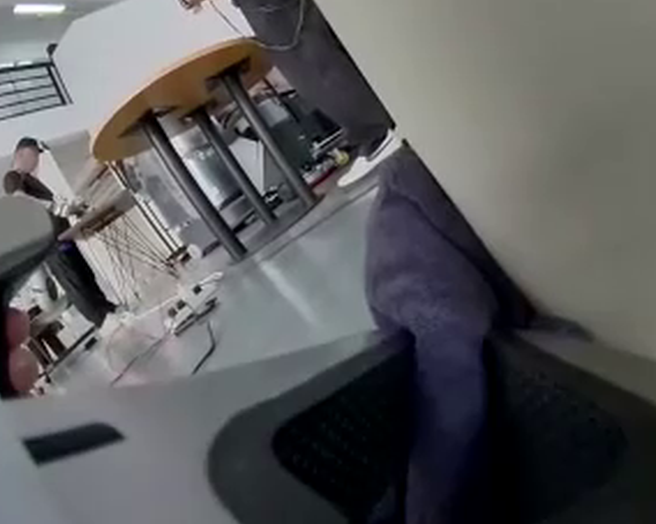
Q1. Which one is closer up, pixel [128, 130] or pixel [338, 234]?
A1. pixel [338, 234]

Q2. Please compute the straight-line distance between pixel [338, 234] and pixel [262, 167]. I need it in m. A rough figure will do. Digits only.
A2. 1.5

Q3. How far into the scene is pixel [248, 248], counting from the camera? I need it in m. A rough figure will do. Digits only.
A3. 1.7

